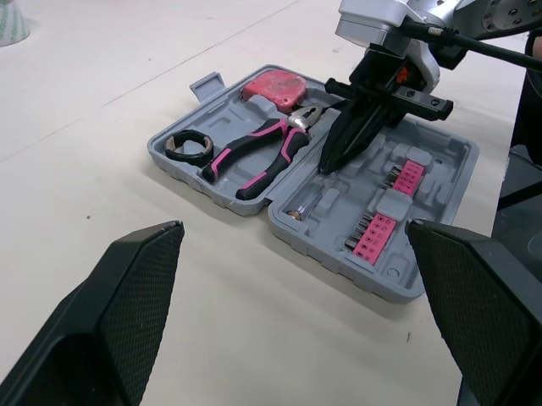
How far from the camera would you say the point at (x=280, y=273) is? In mm, please.
Answer: 236 mm.
How far is the point at (x=62, y=172) from me, looking through this camera? In mm, please.
Answer: 292 mm.
Quick one: depth of the point at (x=58, y=127)? In mm, please.
Answer: 336 mm.
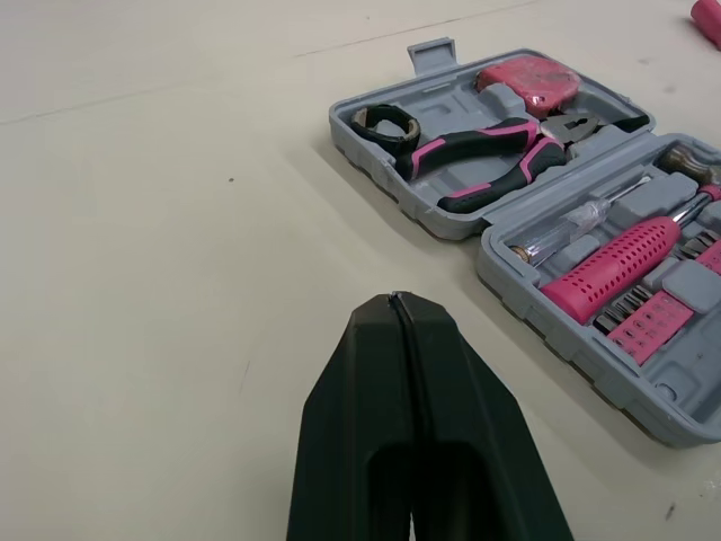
How far from the camera would you say the point at (x=228, y=504) is? In mm, please.
Answer: 146 mm.
How far is the point at (x=393, y=257) from me, looking through this camera? In mm, please.
Answer: 220 mm.
Quick one: depth of the point at (x=554, y=111)? In mm, please.
Answer: 305 mm.
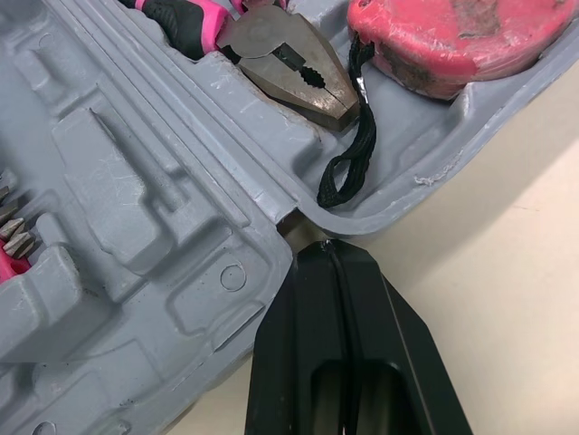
How far from the camera would you say the point at (x=491, y=345) is? In mm, please.
Answer: 93 mm.
How far is the point at (x=197, y=334) from me, looking through this camera? In mm, please.
Answer: 102 mm.
Quick one: depth of the point at (x=444, y=57)? In mm, please.
Answer: 98 mm.
